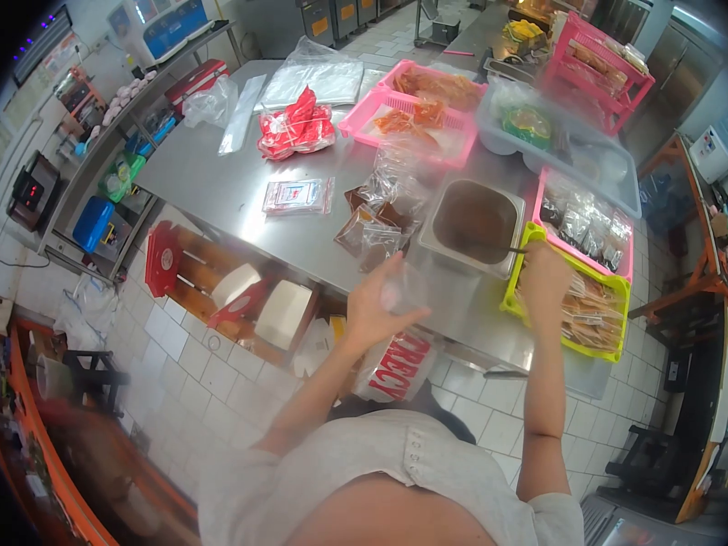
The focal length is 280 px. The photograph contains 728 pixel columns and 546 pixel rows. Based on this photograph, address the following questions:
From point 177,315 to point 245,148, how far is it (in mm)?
1110

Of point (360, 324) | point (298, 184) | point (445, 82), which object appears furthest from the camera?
point (445, 82)

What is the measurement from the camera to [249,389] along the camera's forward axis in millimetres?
1196

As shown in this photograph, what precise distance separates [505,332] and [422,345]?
259 millimetres

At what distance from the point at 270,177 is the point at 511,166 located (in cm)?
60.3

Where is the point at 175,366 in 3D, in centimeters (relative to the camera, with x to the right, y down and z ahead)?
(-100.6, 47.9, 117.4)

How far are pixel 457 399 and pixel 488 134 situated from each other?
3.551 feet

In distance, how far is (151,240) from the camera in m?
0.761

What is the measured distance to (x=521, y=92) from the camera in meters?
0.519

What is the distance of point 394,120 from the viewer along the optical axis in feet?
2.088

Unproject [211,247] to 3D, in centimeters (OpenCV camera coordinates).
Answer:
(-57.9, -10.1, 94.9)

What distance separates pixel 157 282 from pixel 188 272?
7.55 inches

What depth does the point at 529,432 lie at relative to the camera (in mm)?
302

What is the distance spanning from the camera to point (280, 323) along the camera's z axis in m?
0.776

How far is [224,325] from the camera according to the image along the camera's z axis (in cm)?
86.7

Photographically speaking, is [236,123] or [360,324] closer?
[360,324]

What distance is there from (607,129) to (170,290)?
5.252 feet

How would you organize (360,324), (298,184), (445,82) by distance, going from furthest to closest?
(445,82) → (298,184) → (360,324)

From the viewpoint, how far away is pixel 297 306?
0.836 m

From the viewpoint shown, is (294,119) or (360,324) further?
(294,119)

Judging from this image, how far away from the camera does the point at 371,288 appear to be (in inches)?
14.22

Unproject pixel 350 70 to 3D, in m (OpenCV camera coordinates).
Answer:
(-0.055, -0.636, 0.712)
